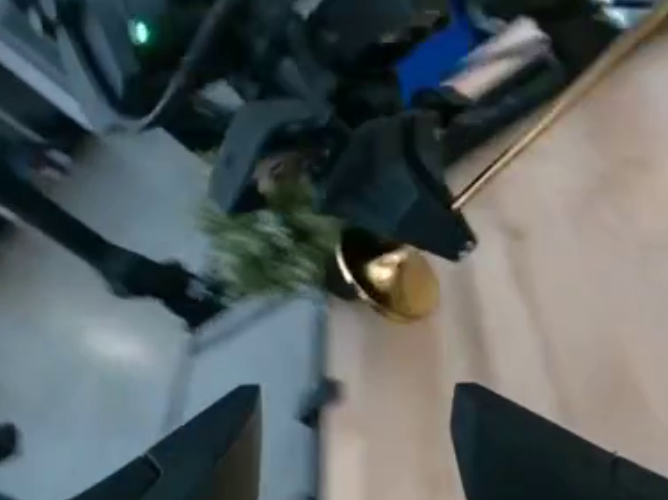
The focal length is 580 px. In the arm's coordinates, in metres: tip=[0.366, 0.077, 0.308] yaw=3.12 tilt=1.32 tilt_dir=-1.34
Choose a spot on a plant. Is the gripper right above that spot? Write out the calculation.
Plant: at (275, 242)
Going straight down, the gripper lands: below the image
Gap right in the image ≈ -0.176 m
Gap up in the image ≈ 0.374 m
Image right, in the arm's axes = (cos(yaw), sin(yaw)) = (cos(3.12), sin(3.12)) = (-1.000, 0.022)
Image up, in the arm's axes = (-sin(yaw), cos(yaw)) = (-0.022, -1.000)
Move = gap right × image right + gap up × image up = -0.176 × (-1.000, 0.022) + 0.374 × (-0.022, -1.000) = (0.168, -0.378) m
Target = tip + move = (0.366, 0.077) + (0.168, -0.378) = (0.534, -0.301) m
Length of the move = √(0.168² + (-0.378)²) = 0.414 m
Lined up (within 0.02 m)? 0.414 ≥ 0.02, so no
